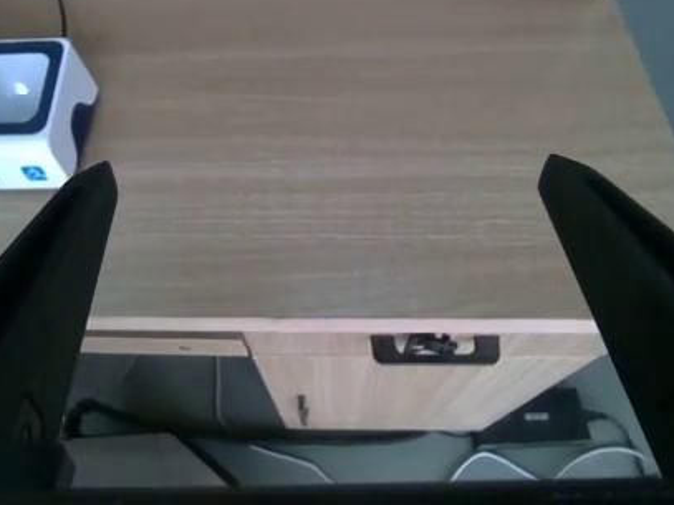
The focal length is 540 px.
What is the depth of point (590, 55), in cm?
49.7
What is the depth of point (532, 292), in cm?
38.3
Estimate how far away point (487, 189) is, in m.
0.426
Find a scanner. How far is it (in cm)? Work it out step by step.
Pixel: (12, 98)
Edge pixels: (17, 38), (17, 189)
Apparent span = 189 - 38 = 151 px
Physical span ≈ 12.6 cm
Distance from the camera = focal length × physical span / apparent span = 540 × 12.6 / 151 = 45.1 cm
